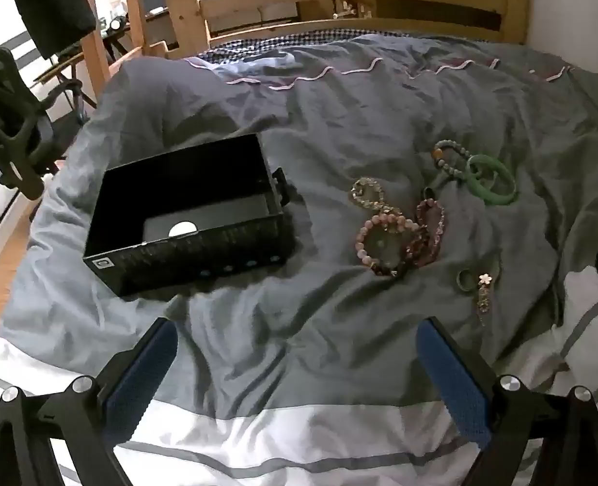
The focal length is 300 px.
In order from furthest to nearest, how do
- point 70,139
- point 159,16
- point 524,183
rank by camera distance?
point 159,16 → point 70,139 → point 524,183

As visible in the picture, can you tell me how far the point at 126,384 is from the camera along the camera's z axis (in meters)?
0.07

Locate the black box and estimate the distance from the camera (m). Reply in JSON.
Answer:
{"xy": [185, 214], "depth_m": 0.310}

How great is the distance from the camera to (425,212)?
28.4 cm

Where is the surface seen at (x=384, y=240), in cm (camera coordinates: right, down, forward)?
(7.8, -0.3, 26.5)

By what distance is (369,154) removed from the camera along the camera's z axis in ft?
1.02

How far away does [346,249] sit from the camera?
0.851 feet

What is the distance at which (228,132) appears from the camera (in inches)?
14.61

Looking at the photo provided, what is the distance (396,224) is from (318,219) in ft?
0.24

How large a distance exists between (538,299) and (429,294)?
10.7 centimetres

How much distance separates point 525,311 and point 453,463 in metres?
0.13

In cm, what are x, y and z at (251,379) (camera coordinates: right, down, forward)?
(-3.5, 10.1, 20.3)

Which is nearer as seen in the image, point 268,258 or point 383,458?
point 383,458

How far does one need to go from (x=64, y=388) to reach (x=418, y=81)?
24.55 inches

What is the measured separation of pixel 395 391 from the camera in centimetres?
18.1

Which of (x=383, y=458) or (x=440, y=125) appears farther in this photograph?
(x=440, y=125)

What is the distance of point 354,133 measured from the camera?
339mm

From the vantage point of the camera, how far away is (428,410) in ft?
0.57
